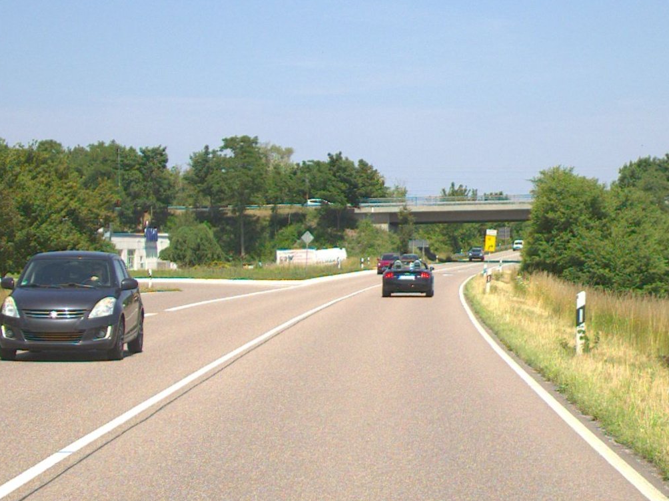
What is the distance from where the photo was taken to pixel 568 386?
82.8ft

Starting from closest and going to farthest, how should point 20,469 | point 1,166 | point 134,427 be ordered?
point 20,469, point 134,427, point 1,166

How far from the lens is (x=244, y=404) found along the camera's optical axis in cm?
2216

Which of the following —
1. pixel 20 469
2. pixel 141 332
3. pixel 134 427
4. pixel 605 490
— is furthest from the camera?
pixel 141 332

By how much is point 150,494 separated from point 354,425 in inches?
218

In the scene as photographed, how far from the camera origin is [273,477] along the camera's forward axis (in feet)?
49.6

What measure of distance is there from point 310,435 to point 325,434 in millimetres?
132

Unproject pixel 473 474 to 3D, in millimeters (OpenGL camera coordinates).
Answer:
(942, -1509, -15442)

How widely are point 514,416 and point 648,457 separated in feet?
13.2

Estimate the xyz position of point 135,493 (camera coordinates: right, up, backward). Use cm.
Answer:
(-123, -149, -1412)

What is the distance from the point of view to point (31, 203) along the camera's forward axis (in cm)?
7878

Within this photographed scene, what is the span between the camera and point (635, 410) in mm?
19694

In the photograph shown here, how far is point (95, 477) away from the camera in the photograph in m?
15.1

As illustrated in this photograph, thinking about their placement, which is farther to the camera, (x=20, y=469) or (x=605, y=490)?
(x=20, y=469)

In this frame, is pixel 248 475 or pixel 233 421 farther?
pixel 233 421

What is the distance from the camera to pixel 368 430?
62.7 ft

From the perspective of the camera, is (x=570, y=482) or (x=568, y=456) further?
(x=568, y=456)

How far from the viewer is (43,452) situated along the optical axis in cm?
1684

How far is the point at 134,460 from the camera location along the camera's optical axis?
16243 millimetres

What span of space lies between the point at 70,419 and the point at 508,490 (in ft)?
21.0

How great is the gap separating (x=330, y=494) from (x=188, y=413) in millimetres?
6759

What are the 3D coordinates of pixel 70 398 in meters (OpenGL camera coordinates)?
(-2.66, -1.48, -23.04)

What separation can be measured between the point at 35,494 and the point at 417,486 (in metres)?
2.43
